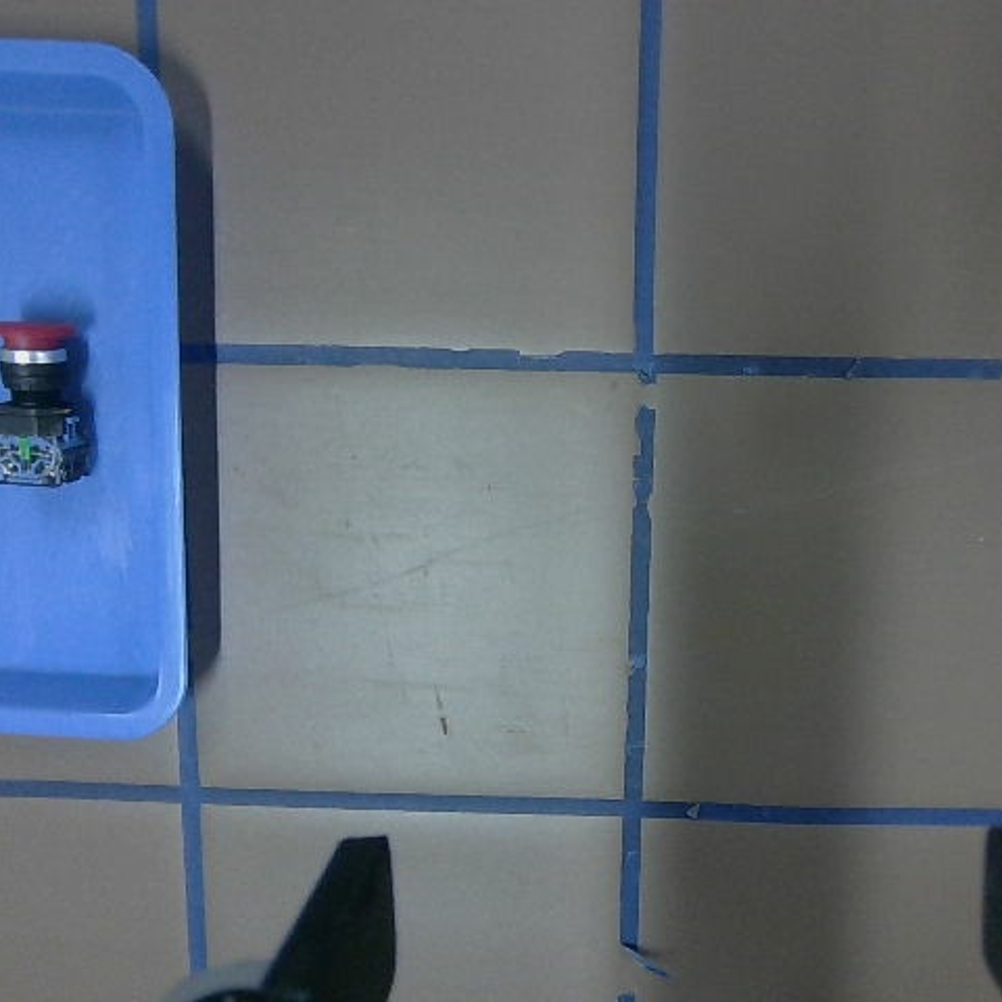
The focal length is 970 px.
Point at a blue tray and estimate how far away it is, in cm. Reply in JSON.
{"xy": [59, 595], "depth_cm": 50.8}
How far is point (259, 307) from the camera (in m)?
0.481
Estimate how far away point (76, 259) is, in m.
0.478
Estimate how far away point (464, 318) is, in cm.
48.0
